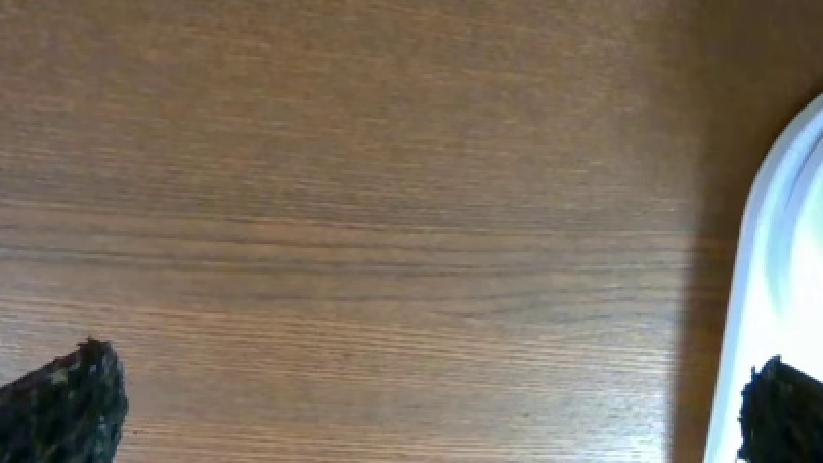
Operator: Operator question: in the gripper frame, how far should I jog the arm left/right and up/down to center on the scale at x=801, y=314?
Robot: Right by 13.8 cm / down by 9.5 cm.
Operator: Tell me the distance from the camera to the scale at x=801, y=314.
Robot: 25.6 cm.
